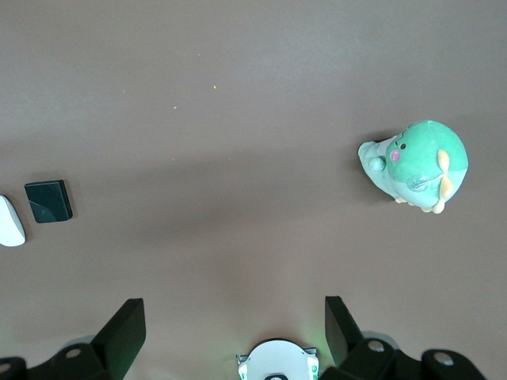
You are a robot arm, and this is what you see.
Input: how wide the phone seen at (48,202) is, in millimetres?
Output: 78mm
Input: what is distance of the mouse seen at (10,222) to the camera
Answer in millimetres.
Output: 622mm
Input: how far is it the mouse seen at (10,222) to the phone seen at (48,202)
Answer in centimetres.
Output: 10.1cm
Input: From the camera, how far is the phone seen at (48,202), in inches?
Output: 23.8in
